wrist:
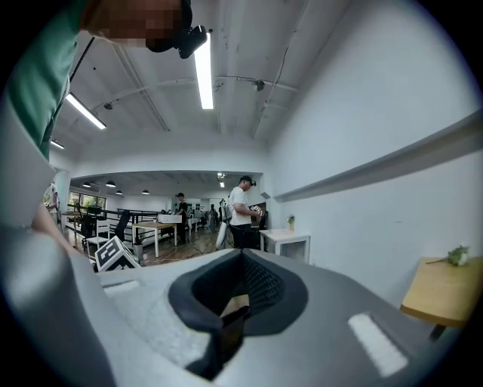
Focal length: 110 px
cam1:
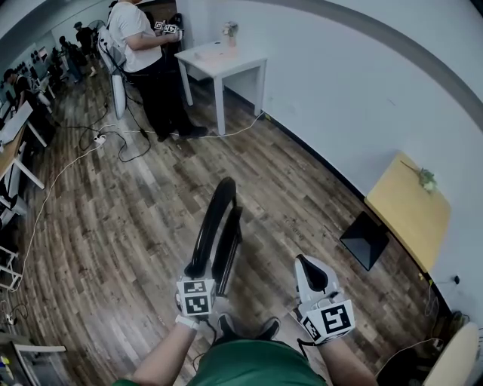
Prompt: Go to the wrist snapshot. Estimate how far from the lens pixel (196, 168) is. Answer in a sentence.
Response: The z-distance from the camera to pixel (196, 168) is 2.80 m.

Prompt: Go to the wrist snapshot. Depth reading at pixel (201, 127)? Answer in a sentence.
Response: Measured from the camera, pixel (201, 127) is 2.98 m away.

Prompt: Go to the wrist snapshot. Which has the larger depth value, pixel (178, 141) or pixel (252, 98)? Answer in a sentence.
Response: Of pixel (178, 141) and pixel (252, 98), the one sitting further away is pixel (178, 141).

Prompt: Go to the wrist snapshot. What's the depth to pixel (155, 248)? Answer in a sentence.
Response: Seen from the camera, pixel (155, 248) lies at a depth of 2.20 m.

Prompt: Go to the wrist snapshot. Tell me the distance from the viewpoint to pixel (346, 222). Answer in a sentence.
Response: Pixel (346, 222) has a depth from the camera of 0.97 m.

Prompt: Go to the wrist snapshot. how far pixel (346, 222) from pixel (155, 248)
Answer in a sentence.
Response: A straight line from pixel (346, 222) to pixel (155, 248) would be 3.63 m long.

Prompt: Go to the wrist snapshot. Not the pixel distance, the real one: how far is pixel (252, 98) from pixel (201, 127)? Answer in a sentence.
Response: The straight-line distance between pixel (252, 98) and pixel (201, 127) is 1.71 m.

